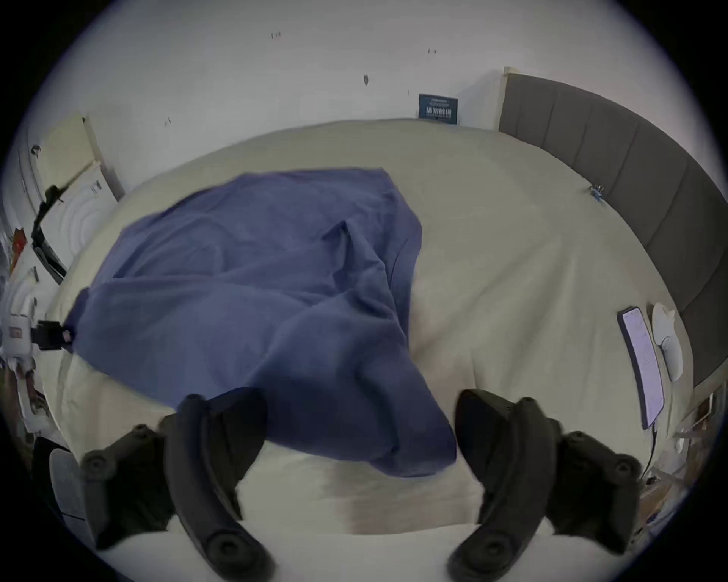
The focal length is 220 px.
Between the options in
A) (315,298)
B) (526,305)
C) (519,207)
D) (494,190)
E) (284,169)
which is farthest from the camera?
(284,169)

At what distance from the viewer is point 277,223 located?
0.218 metres

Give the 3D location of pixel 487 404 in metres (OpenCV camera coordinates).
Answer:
(0.066, 0.060, 0.093)

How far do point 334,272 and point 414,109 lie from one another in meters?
0.904

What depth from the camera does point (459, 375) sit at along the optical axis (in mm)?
127

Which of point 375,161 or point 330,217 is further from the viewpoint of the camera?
point 375,161

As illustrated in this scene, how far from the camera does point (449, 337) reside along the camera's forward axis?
5.61 inches

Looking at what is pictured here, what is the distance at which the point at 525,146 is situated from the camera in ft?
1.527

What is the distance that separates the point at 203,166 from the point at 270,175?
0.357m

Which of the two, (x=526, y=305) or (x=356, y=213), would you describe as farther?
(x=356, y=213)

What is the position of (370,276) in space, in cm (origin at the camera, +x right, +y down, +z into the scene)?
(0.6, -1.4, 20.7)

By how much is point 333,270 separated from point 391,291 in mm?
84

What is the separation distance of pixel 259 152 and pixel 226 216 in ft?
1.007

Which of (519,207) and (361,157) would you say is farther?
(361,157)

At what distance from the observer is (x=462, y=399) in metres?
0.122

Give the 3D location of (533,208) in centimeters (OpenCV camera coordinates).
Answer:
(25.3, -12.4, 24.1)

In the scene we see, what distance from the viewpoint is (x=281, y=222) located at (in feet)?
0.716

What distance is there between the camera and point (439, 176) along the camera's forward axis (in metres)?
0.287

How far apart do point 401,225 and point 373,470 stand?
21.9 cm

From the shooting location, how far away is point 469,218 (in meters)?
0.221

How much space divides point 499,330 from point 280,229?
8.91 inches

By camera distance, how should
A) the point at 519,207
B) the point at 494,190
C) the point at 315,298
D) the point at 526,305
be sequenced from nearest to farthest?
the point at 526,305
the point at 315,298
the point at 519,207
the point at 494,190

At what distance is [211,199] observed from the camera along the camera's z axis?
26.9 centimetres
